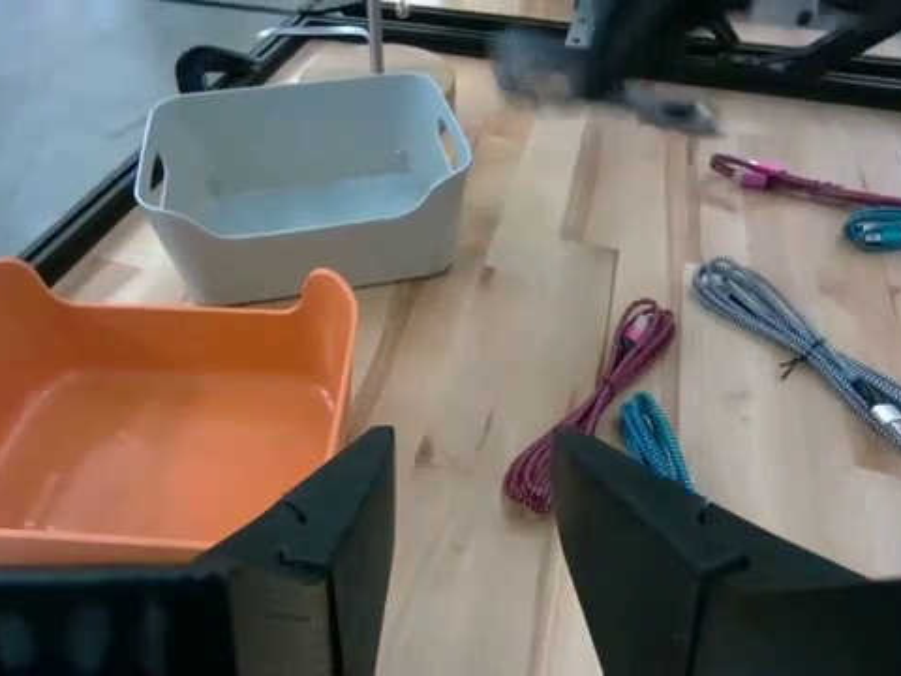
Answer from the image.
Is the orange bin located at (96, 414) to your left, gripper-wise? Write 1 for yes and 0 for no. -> 1
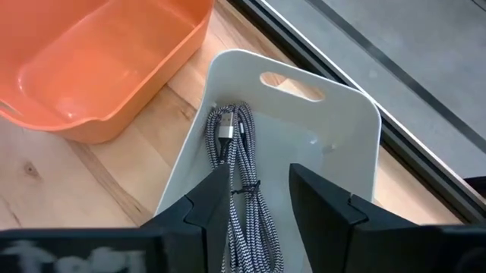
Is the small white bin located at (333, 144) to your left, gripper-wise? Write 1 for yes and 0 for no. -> 0
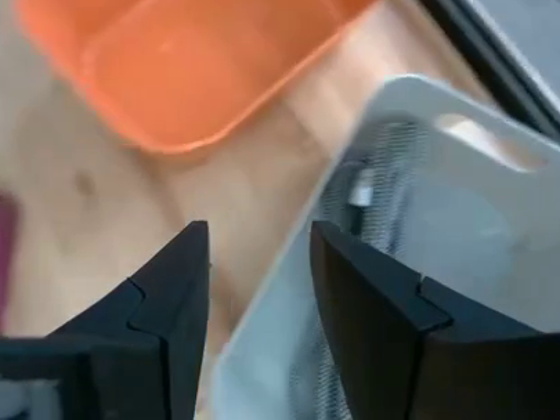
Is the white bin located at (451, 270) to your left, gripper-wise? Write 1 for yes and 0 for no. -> 0
